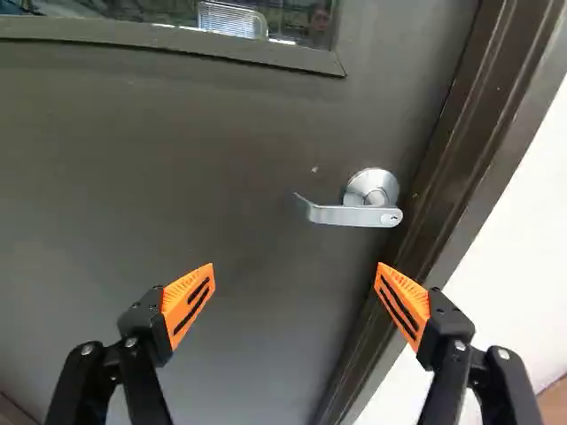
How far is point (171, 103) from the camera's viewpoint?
245 mm

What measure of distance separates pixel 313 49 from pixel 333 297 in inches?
15.60

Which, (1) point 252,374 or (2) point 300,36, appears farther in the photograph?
(1) point 252,374

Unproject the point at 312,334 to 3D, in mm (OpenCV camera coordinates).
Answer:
(48, 256, 477)

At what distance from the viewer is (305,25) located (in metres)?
0.221

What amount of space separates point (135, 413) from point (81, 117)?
31.9 centimetres

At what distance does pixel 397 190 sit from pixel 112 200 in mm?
409

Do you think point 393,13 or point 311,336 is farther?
point 311,336

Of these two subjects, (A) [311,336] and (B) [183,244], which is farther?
(A) [311,336]

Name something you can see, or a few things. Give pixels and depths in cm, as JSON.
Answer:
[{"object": "door", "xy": [222, 159], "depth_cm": 28.0}, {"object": "metal handle", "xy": [355, 216], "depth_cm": 25.8}]

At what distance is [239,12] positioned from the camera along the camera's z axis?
0.699ft

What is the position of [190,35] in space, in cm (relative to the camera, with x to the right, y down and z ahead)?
(-10.3, -19.2, 21.4)

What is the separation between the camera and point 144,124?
25.3 cm

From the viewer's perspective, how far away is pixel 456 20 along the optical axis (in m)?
0.224

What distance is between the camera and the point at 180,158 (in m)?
0.275

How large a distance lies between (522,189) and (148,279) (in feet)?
1.879

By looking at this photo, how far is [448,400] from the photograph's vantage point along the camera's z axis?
8.0cm

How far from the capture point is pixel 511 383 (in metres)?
0.083
